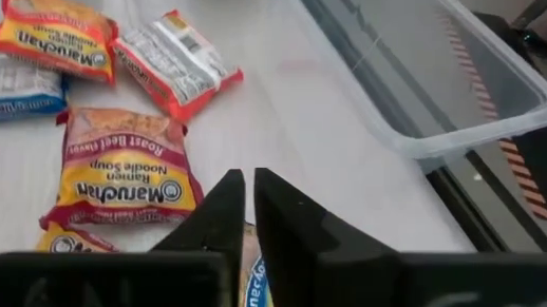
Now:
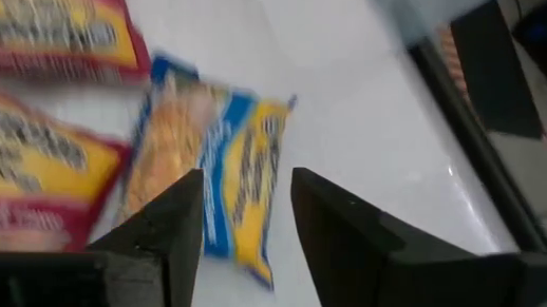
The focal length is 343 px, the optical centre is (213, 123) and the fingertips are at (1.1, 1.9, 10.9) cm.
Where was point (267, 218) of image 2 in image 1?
out of view
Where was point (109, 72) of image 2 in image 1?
[176, 217]
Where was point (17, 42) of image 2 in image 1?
[115, 203]
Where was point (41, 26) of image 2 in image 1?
[131, 189]
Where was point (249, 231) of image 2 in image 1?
out of view
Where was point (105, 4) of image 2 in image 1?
[173, 167]
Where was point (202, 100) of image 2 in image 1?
[248, 239]
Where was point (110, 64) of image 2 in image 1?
[177, 211]
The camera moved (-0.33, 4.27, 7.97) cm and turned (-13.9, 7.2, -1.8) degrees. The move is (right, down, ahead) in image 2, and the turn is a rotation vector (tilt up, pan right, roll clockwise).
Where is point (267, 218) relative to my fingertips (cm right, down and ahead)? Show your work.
Match in image 1: out of view, so can't triangulate
Depth ≈ 21.7 cm
Right of the camera = (x - centre x) · depth / focal length = (267 - 213) · 21.7 / 343 = 3.4 cm
Down from the camera = (y - centre y) · depth / focal length = (218 - 123) · 21.7 / 343 = 6.0 cm
From the fingertips = (right, down, depth) - fingertips = (3.4, 6.0, 21.7) - (1.1, 1.9, 10.9) = (2.3, 4.1, 10.8) cm
Would the fingertips close on that exact spot? no
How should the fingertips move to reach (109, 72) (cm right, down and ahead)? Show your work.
Match in image 1: (176, 217)
Lens distortion: small
With the camera's turn undone = (176, 217) rotated by (13.9, -7.2, 1.8) degrees = (132, 131)
Disparity in y = 131 - 72 = 59 px
Pixels from centre = 131 - 123 = 8 px
Depth = (focal length · move down - pixels from centre · move ahead) / disparity = (343 · 4.27 - 8 · 7.97) / 59 = (1464.61 - 63.76) / 59 = 1400.85 / 59 = 23.7 cm
Right of the camera = (x - centre x) · depth / focal length = (109 - 213) · 23.7 / 343 = -7.2 cm
Down from the camera = (y - centre y) · depth / focal length = (72 - 123) · 23.7 / 343 = -3.5 cm
From the fingertips = (right, down, depth) - fingertips = (-7.2, -3.5, 23.7) - (1.1, 1.9, 10.9) = (-8.3, -5.4, 12.8) cm
Would the fingertips close on that exact spot? no
